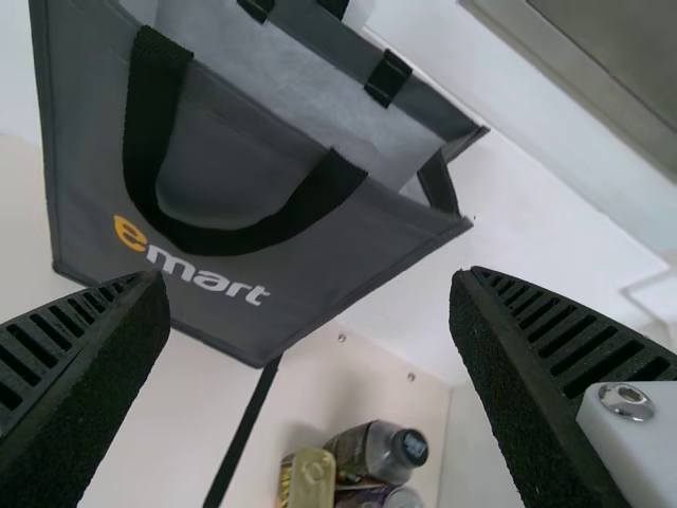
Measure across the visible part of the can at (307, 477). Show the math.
Physical size ≈ 6.7 cm
Endpoints: (279, 477), (334, 477)
Size in pixels = 334 - 279 = 55 px
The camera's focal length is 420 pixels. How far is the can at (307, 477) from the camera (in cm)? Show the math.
Distance from the camera = focal length × physical size / size in pixels = 420 × 6.7 / 55 = 51.2 cm
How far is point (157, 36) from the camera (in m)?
0.21
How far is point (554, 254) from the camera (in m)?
0.44
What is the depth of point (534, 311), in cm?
9.1
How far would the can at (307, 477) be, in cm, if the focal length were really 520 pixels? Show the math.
Distance from the camera = focal length × physical size / size in pixels = 520 × 6.7 / 55 = 63.3 cm
